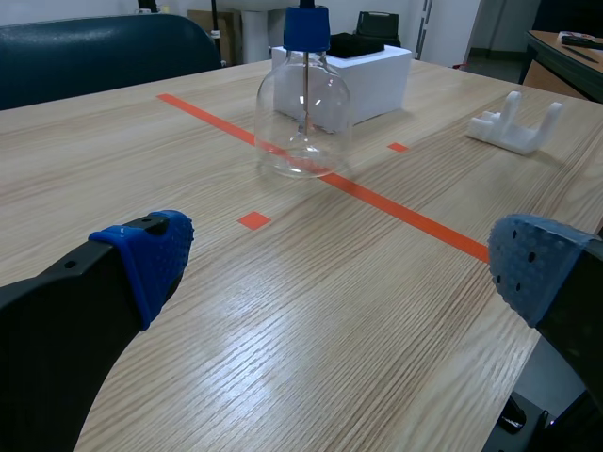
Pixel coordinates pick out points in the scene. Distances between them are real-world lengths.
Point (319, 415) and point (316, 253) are 4.7 inches apart.
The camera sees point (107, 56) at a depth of 23.5 inches.
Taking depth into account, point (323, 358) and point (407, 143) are 12.5 inches apart.
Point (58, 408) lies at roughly 2.5 inches from the camera.
